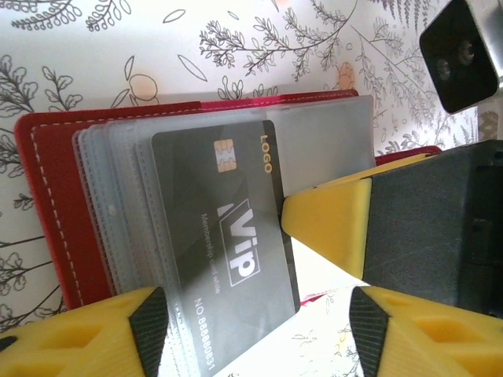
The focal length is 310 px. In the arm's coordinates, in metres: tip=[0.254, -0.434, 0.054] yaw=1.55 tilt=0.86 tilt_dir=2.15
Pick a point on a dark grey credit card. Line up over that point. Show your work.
Dark grey credit card: at (229, 236)
Where the gripper would land: (218, 285)
Offset right in the picture ~ 0.005 m
Offset up in the picture ~ 0.017 m
Picture right, in the arm's axes = (cos(yaw), sin(yaw)) = (cos(1.55), sin(1.55)) = (0.021, 1.000)
Picture up, in the arm's axes = (-sin(yaw), cos(yaw)) = (-1.000, 0.021)
Move = offset right * picture right + offset up * picture up = 0.005 * (0.021, 1.000) + 0.017 * (-1.000, 0.021) = (-0.017, 0.005) m
New position = tip + move = (0.254, -0.434) + (-0.017, 0.005) = (0.237, -0.429) m
Length of the move = sqrt((-0.017)**2 + 0.005**2) = 0.018 m
Already lined up (within 0.02 m)? 0.018 < 0.02, so yes
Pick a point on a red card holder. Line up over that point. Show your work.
Red card holder: at (47, 204)
Where the gripper would land: (218, 285)
Offset right in the picture ~ -0.050 m
Offset up in the picture ~ 0.032 m
Picture right, in the arm's axes = (cos(yaw), sin(yaw)) = (cos(1.55), sin(1.55)) = (0.021, 1.000)
Picture up, in the arm's axes = (-sin(yaw), cos(yaw)) = (-1.000, 0.021)
Move = offset right * picture right + offset up * picture up = -0.050 * (0.021, 1.000) + 0.032 * (-1.000, 0.021) = (-0.033, -0.049) m
New position = tip + move = (0.254, -0.434) + (-0.033, -0.049) = (0.221, -0.483) m
Length of the move = sqrt((-0.033)**2 + (-0.049)**2) = 0.059 m
Already lined up (within 0.02 m)? 0.059 >= 0.02, so no
